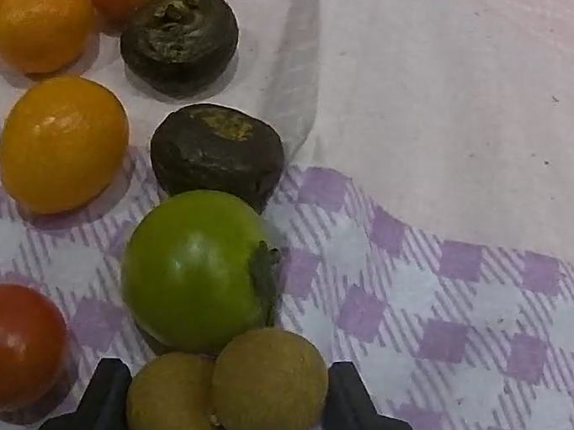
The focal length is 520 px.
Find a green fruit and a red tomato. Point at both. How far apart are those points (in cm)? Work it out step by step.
Green fruit: at (201, 263), depth ≈ 10.9 cm
Red tomato: at (4, 339), depth ≈ 10.7 cm
Gap in the image plane ≈ 4.7 cm
Depth gap = 10.9 − 10.7 = 0.2 cm
Total distance = √(gap in the image plane² + depth gap²) = √(4.7² + 0.2²) = 4.7 cm
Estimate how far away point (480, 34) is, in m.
0.19
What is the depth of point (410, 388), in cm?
12.4
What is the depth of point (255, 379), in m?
0.10
